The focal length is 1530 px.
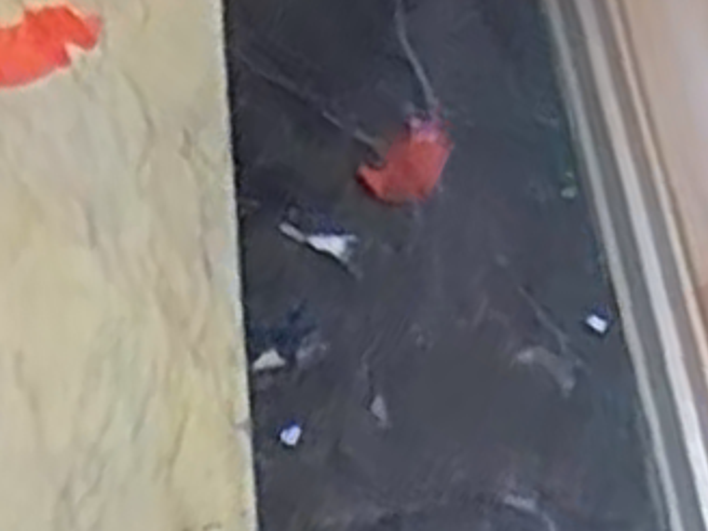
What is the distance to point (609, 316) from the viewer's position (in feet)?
2.547

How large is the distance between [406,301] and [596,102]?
6.87 inches

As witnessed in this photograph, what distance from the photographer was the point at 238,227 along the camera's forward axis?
31.98 inches

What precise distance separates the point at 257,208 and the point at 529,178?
0.483 feet

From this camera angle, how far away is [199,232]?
81.0cm

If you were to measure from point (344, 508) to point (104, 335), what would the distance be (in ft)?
0.506

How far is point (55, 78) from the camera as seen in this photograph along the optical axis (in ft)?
2.854

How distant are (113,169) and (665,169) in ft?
0.989

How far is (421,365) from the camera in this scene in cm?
76.3

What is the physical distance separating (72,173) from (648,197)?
311mm

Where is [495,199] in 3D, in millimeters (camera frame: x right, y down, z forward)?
(76, -35, 816)

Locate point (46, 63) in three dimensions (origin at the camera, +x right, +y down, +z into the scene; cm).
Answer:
(-17.4, -11.4, 87.6)

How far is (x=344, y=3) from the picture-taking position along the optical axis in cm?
90.3

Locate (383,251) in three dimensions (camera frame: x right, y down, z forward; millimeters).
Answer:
(15, -7, 800)

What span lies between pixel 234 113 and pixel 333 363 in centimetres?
17.3

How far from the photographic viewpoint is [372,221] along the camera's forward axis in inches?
31.96

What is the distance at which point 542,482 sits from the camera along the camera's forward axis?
2.397 feet

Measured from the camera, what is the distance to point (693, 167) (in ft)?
2.733
